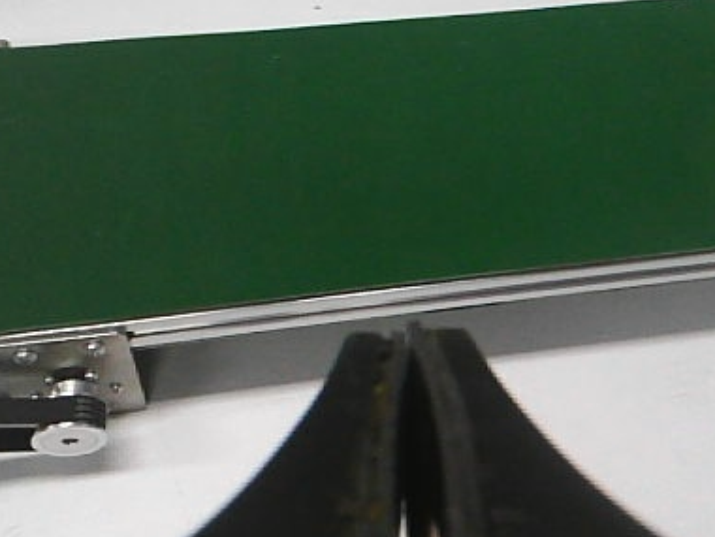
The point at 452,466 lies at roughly 0.086 m from the camera.
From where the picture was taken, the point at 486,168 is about 0.392 m away.
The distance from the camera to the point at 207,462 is 0.396 m.
